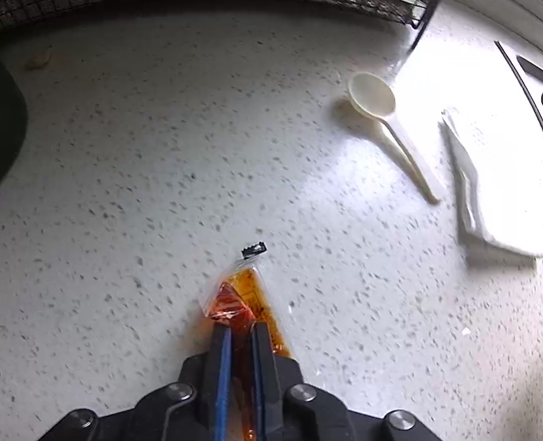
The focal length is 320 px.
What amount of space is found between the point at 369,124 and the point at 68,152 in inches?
6.04

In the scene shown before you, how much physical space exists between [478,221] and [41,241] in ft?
0.699

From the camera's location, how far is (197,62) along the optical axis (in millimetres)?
156

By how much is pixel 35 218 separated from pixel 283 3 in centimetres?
20.2

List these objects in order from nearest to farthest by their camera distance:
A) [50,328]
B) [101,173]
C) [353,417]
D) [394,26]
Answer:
[353,417] < [50,328] < [101,173] < [394,26]

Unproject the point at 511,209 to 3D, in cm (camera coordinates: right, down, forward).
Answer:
(14.3, -0.9, 14.9)

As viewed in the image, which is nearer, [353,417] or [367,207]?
[353,417]

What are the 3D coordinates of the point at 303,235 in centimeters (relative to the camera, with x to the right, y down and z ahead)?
(1.3, 0.6, 13.3)

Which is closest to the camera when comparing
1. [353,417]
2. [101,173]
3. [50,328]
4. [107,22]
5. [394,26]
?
[353,417]

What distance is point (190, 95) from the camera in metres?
0.148

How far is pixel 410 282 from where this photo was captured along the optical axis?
13.3cm

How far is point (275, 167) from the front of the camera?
5.56 inches

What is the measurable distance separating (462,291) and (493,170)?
0.264 feet

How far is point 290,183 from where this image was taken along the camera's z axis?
140 mm

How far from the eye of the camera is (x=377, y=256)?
13.5 cm

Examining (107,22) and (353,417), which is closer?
(353,417)

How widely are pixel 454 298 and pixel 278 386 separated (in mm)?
107

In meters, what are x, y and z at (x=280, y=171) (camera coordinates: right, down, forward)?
(0.004, -0.022, 0.141)

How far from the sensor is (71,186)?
0.123m

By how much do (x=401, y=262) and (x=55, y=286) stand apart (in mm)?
152

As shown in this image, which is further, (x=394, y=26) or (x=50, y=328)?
(x=394, y=26)

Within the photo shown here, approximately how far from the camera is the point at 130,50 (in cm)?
15.4

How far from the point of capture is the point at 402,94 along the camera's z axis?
0.564 ft
